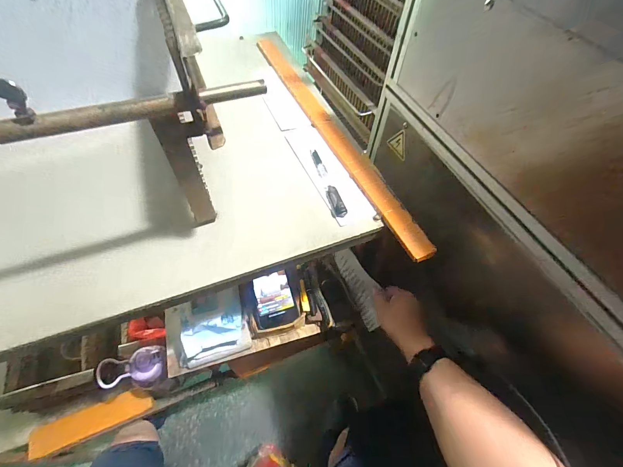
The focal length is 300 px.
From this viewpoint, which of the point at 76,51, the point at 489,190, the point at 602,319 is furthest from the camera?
the point at 76,51

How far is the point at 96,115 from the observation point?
22.0 centimetres

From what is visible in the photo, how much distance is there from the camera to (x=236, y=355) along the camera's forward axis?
1.795ft

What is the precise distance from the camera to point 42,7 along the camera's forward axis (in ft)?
1.301

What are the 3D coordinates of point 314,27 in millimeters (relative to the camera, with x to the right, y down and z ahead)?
(4, -558, 811)

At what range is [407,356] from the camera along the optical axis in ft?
1.422

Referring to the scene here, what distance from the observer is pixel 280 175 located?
46.5 cm

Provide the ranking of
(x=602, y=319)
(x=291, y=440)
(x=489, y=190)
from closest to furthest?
(x=602, y=319) → (x=489, y=190) → (x=291, y=440)

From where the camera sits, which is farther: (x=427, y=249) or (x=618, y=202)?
(x=427, y=249)

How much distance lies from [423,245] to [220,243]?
0.261 m

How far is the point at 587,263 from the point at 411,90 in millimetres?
290

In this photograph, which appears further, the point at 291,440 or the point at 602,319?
the point at 291,440

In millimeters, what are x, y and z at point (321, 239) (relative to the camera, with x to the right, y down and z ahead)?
(12, 8, 391)

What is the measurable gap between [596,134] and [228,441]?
3.708 ft

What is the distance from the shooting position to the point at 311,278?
0.598m

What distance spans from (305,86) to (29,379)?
0.911 metres

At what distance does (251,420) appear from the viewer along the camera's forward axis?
0.978 m

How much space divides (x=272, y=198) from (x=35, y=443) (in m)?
0.821

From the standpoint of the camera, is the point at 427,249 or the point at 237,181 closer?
the point at 427,249

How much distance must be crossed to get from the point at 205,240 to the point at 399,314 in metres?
0.310

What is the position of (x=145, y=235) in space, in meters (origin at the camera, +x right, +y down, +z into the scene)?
(-0.226, 0.002, 0.395)

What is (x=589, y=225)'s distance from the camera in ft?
0.889

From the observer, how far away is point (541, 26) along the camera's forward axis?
256 millimetres
